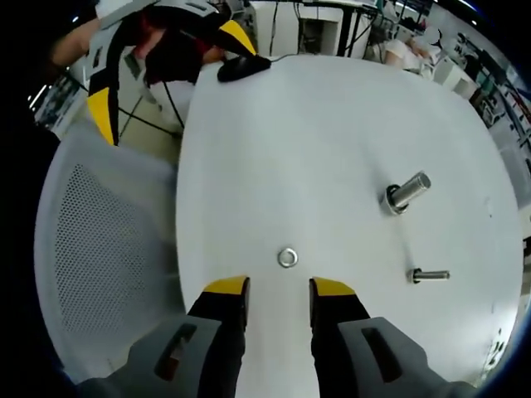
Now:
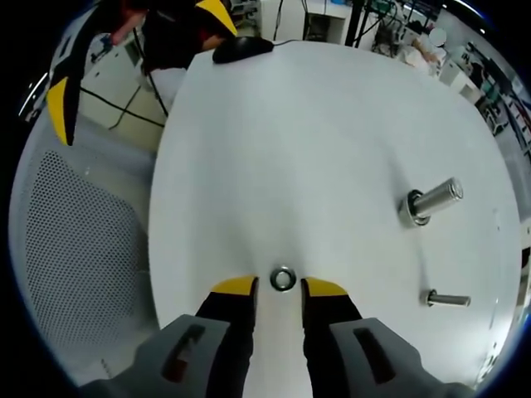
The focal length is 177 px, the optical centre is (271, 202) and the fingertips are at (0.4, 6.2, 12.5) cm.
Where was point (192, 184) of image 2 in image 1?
[211, 191]
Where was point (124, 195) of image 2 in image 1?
[148, 202]
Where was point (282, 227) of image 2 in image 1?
[282, 224]
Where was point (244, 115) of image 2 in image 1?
[249, 131]
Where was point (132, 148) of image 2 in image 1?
[154, 161]
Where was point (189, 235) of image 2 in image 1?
[208, 234]
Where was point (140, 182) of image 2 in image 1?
[162, 190]
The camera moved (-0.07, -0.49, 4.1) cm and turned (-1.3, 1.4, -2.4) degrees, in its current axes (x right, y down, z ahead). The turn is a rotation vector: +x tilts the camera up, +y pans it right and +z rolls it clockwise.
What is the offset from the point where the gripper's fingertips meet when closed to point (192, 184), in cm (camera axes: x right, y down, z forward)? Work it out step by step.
Same point in image 1: (211, 191)
Lens distortion: too large to triangulate
Depth by eye ≈ 14.7 cm
Right of the camera ≈ -7.1 cm
Down from the camera ≈ -1.6 cm
Offset = (right, down, depth) − fingertips = (-7.1, -1.6, 14.7) − (0.4, 6.2, 12.5) = (-7.5, -7.8, 2.2) cm
Between the fingers? no
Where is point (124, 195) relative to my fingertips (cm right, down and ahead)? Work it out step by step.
Same point in image 1: (148, 202)
Lens distortion: too large to triangulate
Depth by eye ≈ 13.3 cm
Right of the camera ≈ -14.9 cm
Down from the camera ≈ -0.7 cm
Offset = (right, down, depth) − fingertips = (-14.9, -0.7, 13.3) − (0.4, 6.2, 12.5) = (-15.3, -6.9, 0.8) cm
Between the fingers? no
